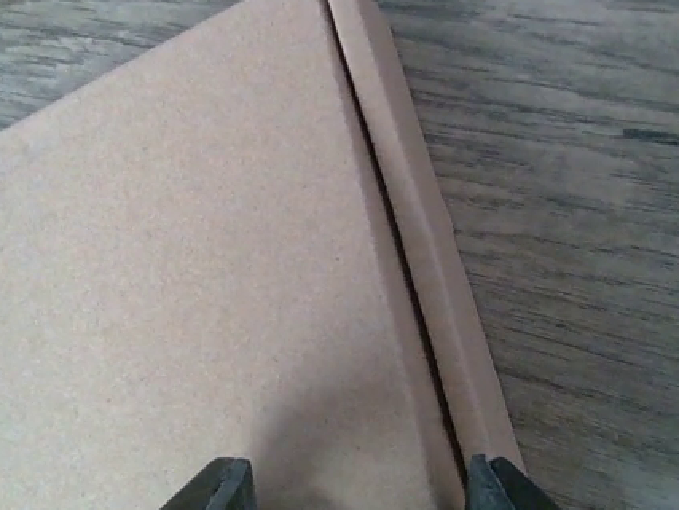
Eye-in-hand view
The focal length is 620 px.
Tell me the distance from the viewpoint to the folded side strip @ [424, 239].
4.2 in
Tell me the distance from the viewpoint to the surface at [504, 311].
5.2 in
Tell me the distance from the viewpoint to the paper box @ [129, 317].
4.7 in
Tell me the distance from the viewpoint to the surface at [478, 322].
5.1 in
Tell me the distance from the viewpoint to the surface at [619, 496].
4.9 in
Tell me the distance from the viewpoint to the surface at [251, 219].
4.4 in
